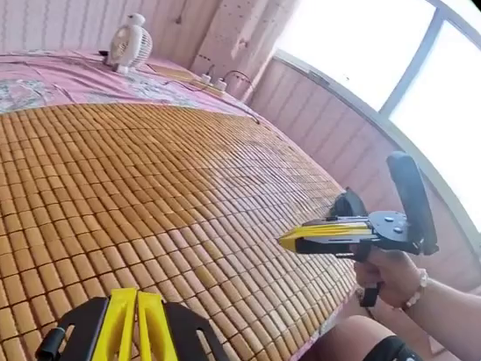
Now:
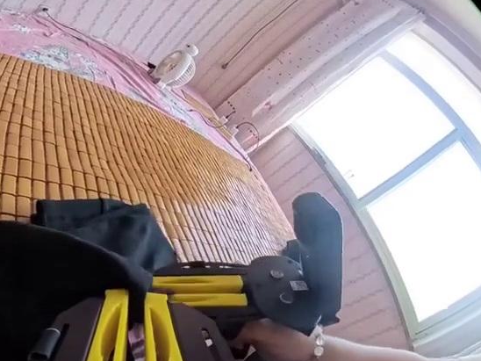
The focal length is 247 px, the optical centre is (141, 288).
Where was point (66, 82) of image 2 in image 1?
[12, 125]
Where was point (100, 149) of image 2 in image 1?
[80, 201]
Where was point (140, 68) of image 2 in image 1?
[93, 61]
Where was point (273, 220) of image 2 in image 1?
[306, 175]
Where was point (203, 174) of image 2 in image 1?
[213, 160]
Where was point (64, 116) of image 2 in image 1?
[22, 177]
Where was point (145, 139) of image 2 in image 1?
[130, 151]
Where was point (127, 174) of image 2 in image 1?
[125, 218]
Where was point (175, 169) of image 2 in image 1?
[181, 174]
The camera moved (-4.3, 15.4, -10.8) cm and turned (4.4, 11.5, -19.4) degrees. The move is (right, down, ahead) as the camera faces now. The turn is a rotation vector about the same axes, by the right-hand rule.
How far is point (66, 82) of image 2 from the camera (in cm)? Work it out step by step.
Match in image 1: (12, 125)
Lens distortion: too large to triangulate
Estimated depth ≈ 59.3 cm
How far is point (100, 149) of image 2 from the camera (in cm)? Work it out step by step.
Match in image 1: (80, 201)
Lens distortion: too large to triangulate
Estimated depth ≈ 50.8 cm
